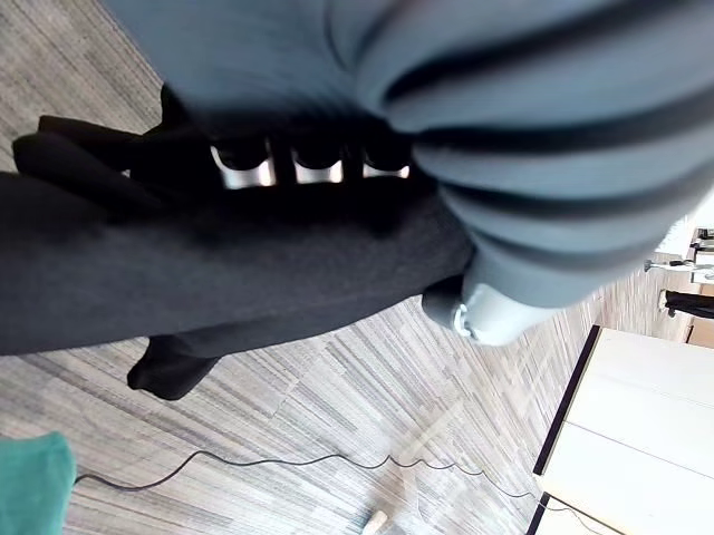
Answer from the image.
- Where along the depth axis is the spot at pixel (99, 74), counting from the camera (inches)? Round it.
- Estimated at 19 inches.
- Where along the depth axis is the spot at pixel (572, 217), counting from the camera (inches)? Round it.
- Estimated at 2 inches.
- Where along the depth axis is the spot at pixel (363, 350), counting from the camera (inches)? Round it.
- Estimated at 45 inches.
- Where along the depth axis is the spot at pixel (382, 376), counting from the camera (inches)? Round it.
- Estimated at 50 inches.
